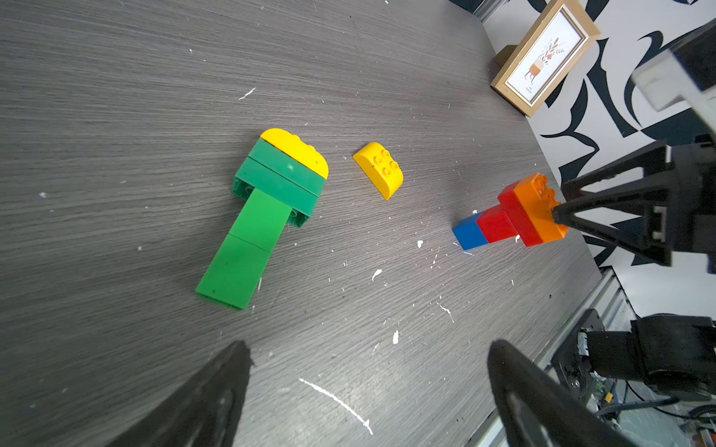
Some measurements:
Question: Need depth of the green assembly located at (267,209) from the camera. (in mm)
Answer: Approximately 187 millimetres.

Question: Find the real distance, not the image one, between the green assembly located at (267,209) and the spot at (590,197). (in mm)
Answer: Looks like 266 millimetres.

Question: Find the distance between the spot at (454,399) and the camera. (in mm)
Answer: About 259 millimetres.

